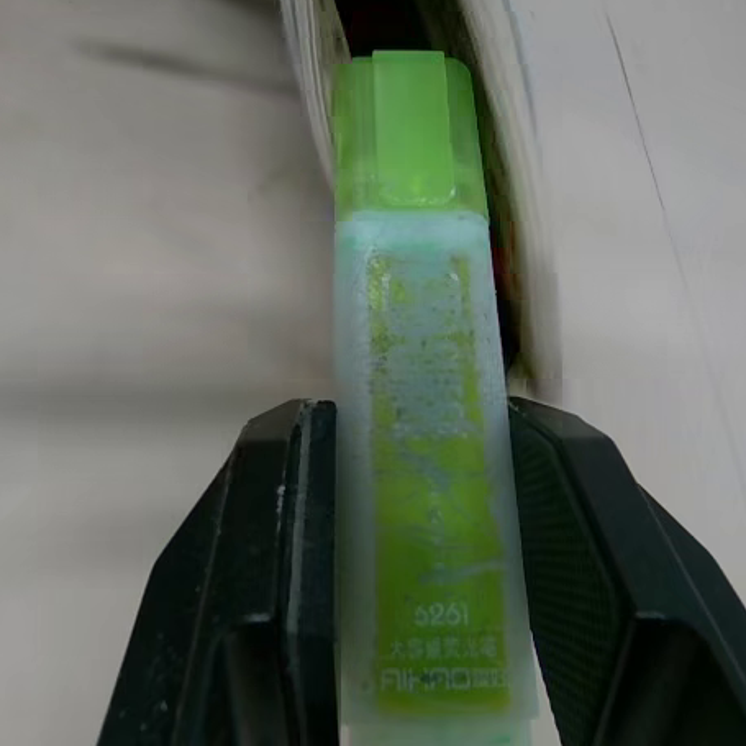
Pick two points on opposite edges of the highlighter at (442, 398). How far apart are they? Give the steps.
Real size ≈ 2.3 cm
Edge pixels: (339, 400), (506, 398)
Apparent size = √((506 - 339)² + (400 - 398)²) = 167 px
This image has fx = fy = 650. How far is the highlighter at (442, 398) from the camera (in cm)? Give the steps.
Depth = focal length × real size / apparent size = 650 × 2.3 / 167 = 9.0 cm
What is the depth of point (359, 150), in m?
0.101
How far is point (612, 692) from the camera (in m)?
0.061
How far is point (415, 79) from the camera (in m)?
0.104
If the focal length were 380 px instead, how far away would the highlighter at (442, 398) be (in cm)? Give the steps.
Depth = focal length × real size / apparent size = 380 × 2.3 / 167 = 5.2 cm
